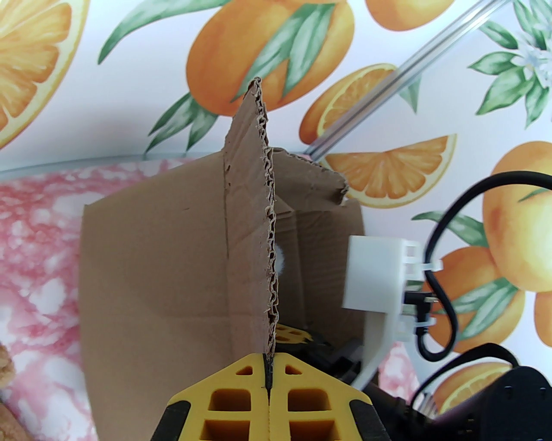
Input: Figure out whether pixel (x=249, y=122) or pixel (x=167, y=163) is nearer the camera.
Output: pixel (x=249, y=122)
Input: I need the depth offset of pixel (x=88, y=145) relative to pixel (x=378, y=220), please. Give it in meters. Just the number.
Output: -0.302
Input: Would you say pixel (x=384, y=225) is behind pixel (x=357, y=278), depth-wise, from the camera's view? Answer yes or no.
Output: Yes
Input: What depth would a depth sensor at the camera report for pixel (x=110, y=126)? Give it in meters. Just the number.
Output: 0.349
